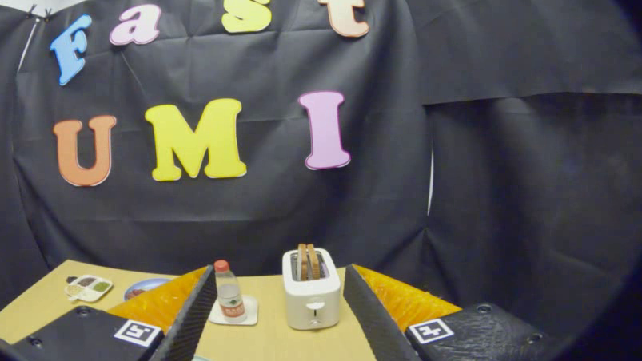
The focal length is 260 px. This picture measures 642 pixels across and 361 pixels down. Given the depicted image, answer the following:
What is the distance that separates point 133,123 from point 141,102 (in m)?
0.09

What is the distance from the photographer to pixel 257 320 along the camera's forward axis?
55.6 cm

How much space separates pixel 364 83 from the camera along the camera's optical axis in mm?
853

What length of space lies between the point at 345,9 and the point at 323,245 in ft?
3.53

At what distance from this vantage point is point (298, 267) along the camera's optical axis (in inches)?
22.69

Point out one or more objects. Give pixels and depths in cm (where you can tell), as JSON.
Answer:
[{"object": "bottle", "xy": [227, 290], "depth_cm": 49.2}, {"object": "blue plate", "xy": [146, 285]}, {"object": "small sectioned dish", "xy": [87, 287], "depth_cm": 49.0}, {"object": "white toaster", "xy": [311, 289], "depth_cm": 49.3}, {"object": "wooden table", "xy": [267, 353]}]

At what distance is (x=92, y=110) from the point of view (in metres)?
0.65

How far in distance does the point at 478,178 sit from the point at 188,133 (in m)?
0.95

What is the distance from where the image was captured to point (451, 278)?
78.6cm

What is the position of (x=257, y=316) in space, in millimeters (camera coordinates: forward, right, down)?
(575, -148, 419)

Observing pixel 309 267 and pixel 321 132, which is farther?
pixel 321 132

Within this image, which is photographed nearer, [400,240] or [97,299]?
[97,299]

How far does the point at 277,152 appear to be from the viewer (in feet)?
2.81

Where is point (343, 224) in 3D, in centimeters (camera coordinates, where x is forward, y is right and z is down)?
(95.3, 8.6, 18.7)

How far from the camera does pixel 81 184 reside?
2.201 ft

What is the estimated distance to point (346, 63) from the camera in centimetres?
84.7

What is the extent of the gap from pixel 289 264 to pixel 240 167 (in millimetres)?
425
